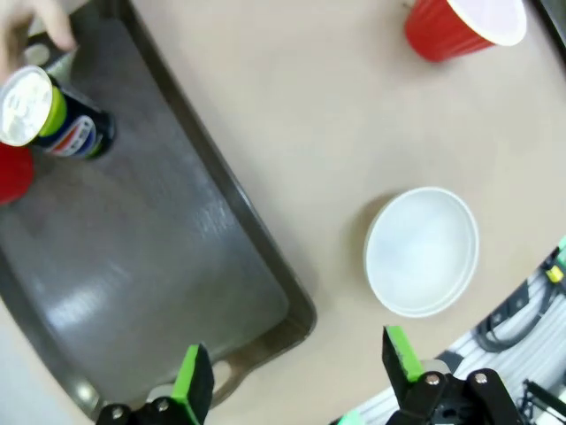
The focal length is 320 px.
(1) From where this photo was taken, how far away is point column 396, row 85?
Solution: The depth is 0.279 m.
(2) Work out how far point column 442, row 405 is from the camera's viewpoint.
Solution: It's roughly 0.078 m from the lens.
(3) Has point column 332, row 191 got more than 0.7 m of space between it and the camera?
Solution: no
